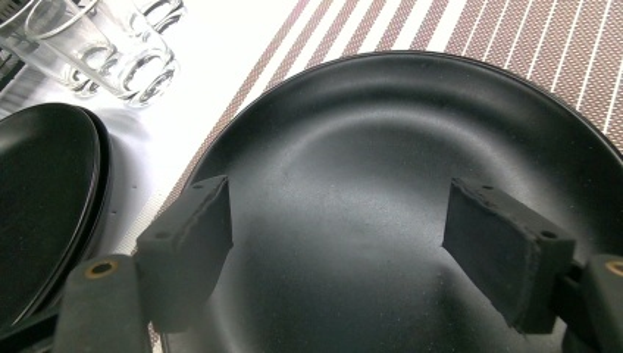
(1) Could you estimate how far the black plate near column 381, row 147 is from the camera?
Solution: 17.8 centimetres
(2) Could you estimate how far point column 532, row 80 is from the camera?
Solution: 17.6 centimetres
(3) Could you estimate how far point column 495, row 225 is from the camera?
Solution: 7.6 centimetres
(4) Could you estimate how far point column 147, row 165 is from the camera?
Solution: 24.6 centimetres
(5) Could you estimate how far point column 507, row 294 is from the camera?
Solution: 7.3 centimetres
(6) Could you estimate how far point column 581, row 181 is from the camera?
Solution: 12.9 centimetres
